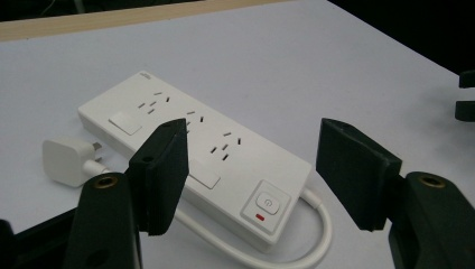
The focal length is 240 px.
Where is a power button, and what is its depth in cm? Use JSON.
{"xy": [268, 203], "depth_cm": 19.0}
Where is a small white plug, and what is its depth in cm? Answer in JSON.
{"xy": [72, 166], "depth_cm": 19.0}
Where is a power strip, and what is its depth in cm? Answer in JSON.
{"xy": [247, 181], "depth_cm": 20.3}
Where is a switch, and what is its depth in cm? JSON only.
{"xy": [121, 120], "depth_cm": 22.5}
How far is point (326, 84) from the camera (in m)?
0.35
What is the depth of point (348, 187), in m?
0.09
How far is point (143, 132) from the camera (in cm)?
22.0
